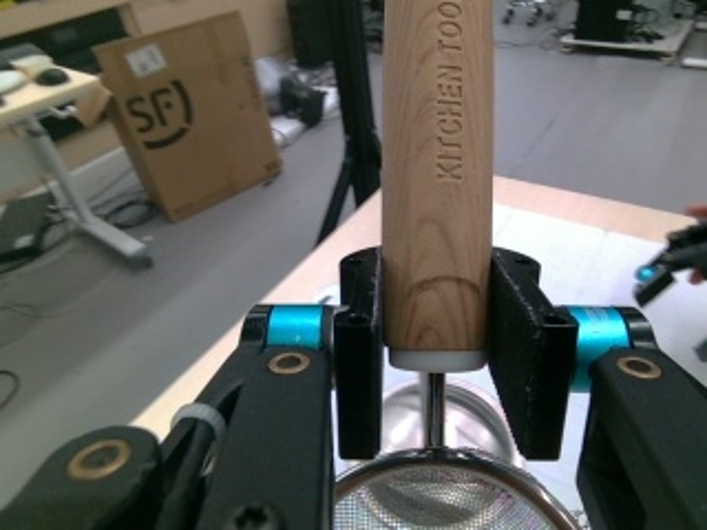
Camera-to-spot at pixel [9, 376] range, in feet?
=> 4.6ft
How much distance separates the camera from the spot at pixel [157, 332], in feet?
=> 4.8ft
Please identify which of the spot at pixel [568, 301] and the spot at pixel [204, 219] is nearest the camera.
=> the spot at pixel [568, 301]
